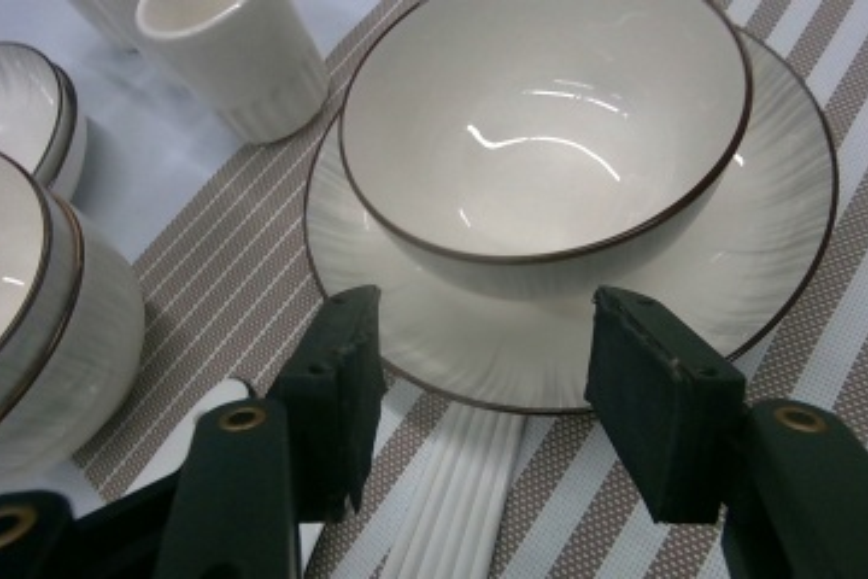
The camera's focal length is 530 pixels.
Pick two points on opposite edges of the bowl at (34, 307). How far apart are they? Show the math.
Actual span: about 9.7 cm
Edges: (36, 182), (36, 471)
Span in the image = 471 - 182 = 289 px
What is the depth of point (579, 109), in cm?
19.4
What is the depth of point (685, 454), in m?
0.07
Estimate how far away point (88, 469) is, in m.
0.21
